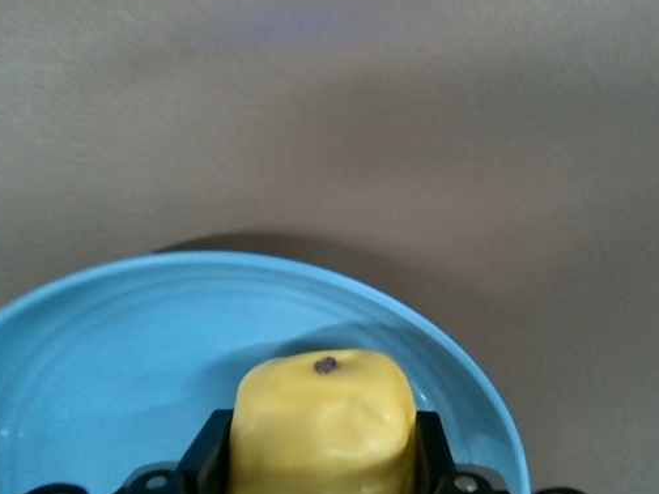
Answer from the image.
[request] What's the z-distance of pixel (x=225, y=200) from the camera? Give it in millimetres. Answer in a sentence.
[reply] I'd estimate 158 mm.
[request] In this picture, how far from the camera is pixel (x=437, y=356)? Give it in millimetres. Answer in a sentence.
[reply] It's roughly 158 mm from the lens.
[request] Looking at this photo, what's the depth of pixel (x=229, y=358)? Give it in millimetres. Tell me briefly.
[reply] About 167 mm.
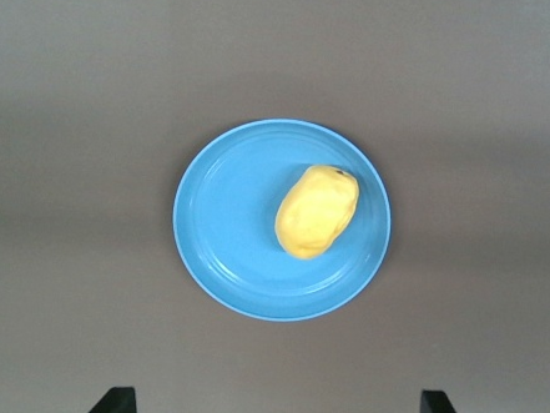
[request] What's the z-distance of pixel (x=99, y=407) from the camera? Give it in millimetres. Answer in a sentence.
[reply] I'd estimate 136 mm.
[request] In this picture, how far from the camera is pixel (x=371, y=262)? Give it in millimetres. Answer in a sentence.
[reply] It's roughly 455 mm from the lens.
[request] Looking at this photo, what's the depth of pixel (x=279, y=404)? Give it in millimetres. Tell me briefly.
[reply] About 535 mm.
